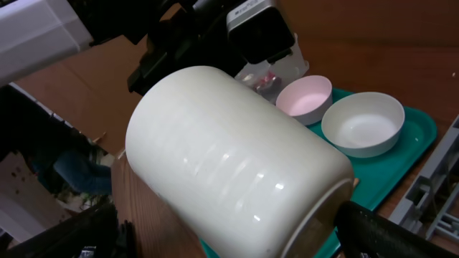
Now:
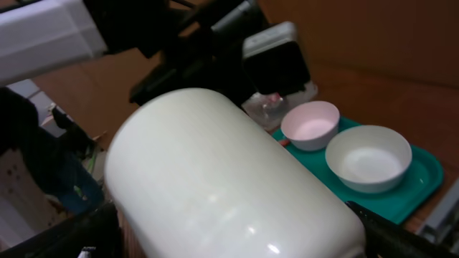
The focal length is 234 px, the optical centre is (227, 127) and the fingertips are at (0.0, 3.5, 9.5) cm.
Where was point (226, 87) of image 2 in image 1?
[218, 62]
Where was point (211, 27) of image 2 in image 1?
[193, 6]
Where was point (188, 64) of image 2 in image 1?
[178, 46]
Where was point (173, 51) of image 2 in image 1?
[158, 36]
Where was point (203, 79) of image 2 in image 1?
[195, 59]
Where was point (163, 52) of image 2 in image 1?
[149, 39]
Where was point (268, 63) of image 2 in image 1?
[252, 31]
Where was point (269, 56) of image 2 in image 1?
[251, 24]
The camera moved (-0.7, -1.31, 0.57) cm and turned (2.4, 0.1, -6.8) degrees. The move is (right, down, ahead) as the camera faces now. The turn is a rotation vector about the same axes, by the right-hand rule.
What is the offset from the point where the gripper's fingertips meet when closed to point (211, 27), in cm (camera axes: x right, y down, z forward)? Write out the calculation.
In image 1: (193, 6)
Lens distortion: small, but the point shifts too little to triangulate reliably
Estimated depth ≈ 22.0 cm
Right of the camera = (x - centre x) · depth / focal length = (211 - 227) · 22.0 / 234 = -1.5 cm
Down from the camera = (y - centre y) · depth / focal length = (27 - 127) · 22.0 / 234 = -9.4 cm
From the fingertips = (right, down, depth) - fingertips = (-1.5, -9.4, 22.0) - (0.0, 3.5, 9.5) = (-1.5, -12.9, 12.5) cm
If I closed now, would that point be between the fingertips? no
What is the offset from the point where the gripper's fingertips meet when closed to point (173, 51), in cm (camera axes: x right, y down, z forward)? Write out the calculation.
In image 1: (158, 36)
Lens distortion: small, but the point shifts too little to triangulate reliably
Estimated depth ≈ 21.5 cm
Right of the camera = (x - centre x) · depth / focal length = (173 - 227) · 21.5 / 234 = -5.0 cm
Down from the camera = (y - centre y) · depth / focal length = (51 - 127) · 21.5 / 234 = -7.0 cm
From the fingertips = (right, down, depth) - fingertips = (-5.0, -7.0, 21.5) - (0.0, 3.5, 9.5) = (-5.0, -10.5, 12.0) cm
If I closed now, would that point be between the fingertips? no
